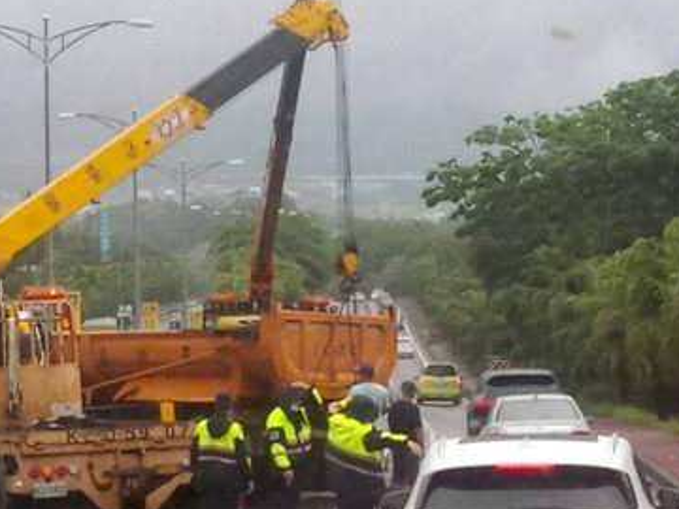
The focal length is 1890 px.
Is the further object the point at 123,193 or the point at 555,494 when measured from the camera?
the point at 123,193

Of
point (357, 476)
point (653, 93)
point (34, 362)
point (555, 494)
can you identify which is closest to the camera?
point (555, 494)

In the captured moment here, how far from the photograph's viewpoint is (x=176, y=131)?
2657 centimetres

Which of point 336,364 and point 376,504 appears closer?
point 376,504

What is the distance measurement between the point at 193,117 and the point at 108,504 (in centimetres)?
824

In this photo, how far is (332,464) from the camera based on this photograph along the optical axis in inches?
590

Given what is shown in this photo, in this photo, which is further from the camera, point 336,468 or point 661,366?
point 661,366

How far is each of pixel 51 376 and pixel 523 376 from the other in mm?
14554

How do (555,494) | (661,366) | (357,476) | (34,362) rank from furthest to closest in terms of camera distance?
1. (661,366)
2. (34,362)
3. (357,476)
4. (555,494)

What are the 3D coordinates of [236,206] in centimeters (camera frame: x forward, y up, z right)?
(7134, 182, -389)

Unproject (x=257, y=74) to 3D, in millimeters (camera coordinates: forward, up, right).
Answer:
(26947, 2573, -1172)

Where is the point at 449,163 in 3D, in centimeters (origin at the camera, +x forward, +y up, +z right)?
(6535, 316, 381)

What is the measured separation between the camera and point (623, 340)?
173 ft

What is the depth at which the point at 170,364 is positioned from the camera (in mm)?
24212

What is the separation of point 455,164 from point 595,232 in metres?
6.57

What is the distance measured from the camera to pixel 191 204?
65290mm

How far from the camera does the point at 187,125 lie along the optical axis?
26604mm

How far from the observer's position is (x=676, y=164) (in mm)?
57188

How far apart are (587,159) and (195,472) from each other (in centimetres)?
4294

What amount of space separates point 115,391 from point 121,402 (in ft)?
0.59

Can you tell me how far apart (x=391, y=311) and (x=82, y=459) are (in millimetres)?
7302

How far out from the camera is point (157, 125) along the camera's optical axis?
2632 cm

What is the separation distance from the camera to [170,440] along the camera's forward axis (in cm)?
2007
